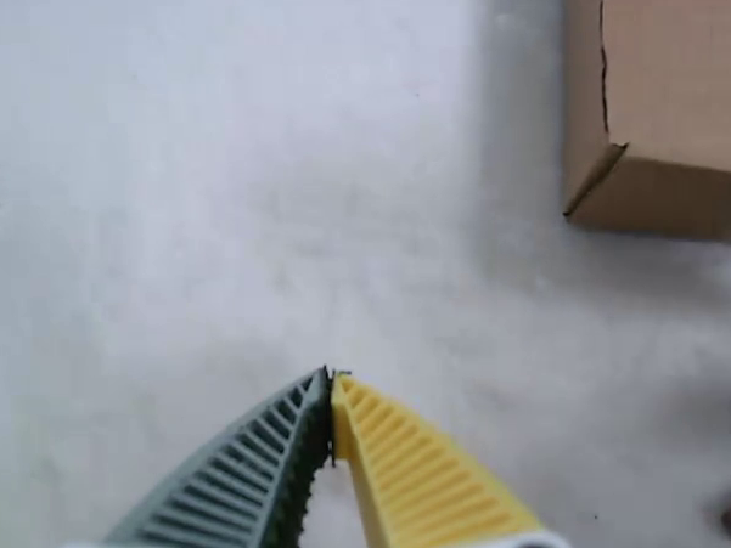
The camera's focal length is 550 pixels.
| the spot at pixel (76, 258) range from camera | 178 millimetres |
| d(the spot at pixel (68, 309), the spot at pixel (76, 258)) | 17 millimetres |
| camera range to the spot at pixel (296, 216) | 184 millimetres |
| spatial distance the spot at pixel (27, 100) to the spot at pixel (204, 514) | 183 millimetres |
